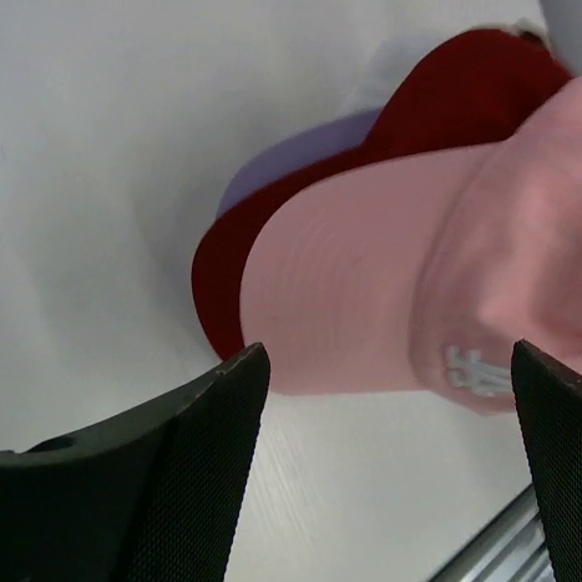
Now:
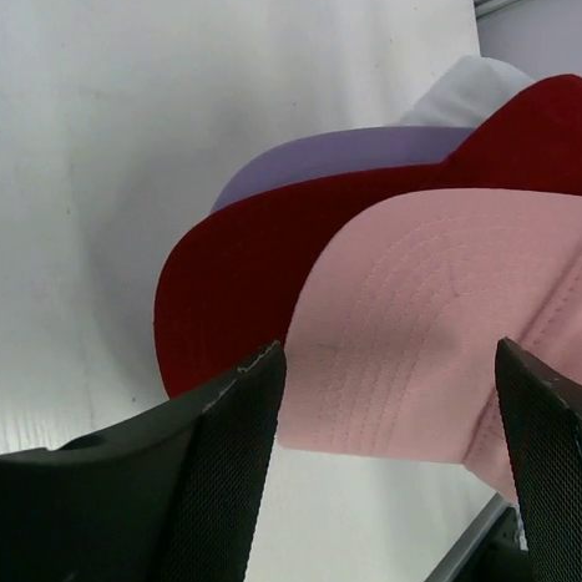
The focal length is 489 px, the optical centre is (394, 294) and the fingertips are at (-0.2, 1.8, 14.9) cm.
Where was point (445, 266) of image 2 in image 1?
[344, 238]
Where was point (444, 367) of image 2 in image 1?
[365, 320]
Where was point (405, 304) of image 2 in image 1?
[319, 276]
